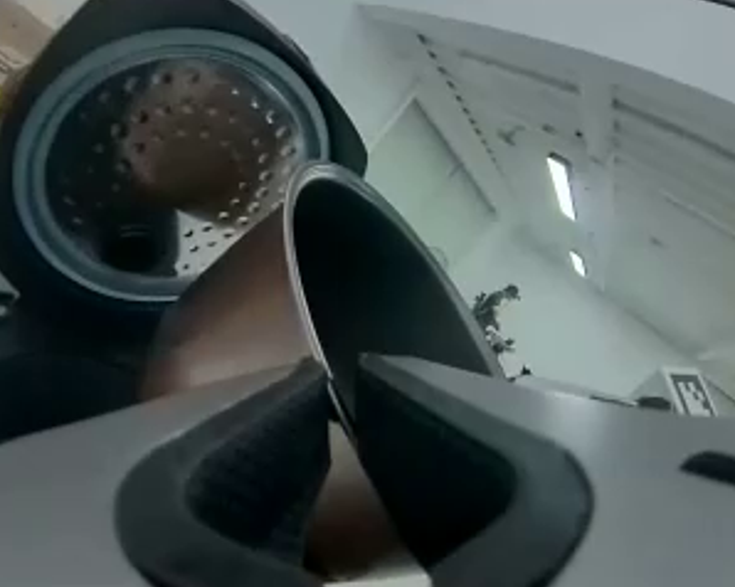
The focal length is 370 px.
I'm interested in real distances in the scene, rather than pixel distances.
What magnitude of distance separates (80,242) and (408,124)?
3982 mm

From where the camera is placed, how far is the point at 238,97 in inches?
8.30

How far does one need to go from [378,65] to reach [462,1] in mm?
1231

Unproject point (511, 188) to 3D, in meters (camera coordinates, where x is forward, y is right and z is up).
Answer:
(5.197, 2.151, 1.446)

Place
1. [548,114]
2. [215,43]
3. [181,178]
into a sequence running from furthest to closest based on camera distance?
[548,114] → [181,178] → [215,43]

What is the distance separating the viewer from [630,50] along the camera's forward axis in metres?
1.332

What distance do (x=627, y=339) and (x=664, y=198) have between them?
322.5 centimetres

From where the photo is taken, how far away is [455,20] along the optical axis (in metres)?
1.917

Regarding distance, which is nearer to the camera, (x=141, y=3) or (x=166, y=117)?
(x=141, y=3)

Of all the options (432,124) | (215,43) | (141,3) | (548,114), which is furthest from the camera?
(432,124)

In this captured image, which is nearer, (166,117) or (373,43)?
(166,117)

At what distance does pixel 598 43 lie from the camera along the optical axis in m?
1.417

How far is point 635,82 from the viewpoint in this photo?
1.399m

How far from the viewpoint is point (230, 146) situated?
240 millimetres

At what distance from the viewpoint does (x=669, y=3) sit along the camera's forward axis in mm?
1270

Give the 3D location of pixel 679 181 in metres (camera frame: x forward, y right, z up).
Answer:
(2.160, 2.217, 0.621)

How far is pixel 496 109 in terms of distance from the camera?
10.817 ft

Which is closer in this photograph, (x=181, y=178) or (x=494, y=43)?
(x=181, y=178)

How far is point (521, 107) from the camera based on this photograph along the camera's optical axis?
2892mm

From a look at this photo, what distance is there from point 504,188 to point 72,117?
584.1 cm

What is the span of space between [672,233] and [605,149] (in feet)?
4.000

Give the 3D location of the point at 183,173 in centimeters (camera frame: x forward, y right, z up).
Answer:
(23.8, -13.2, 8.0)

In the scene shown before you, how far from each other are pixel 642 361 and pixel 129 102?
20.712 feet
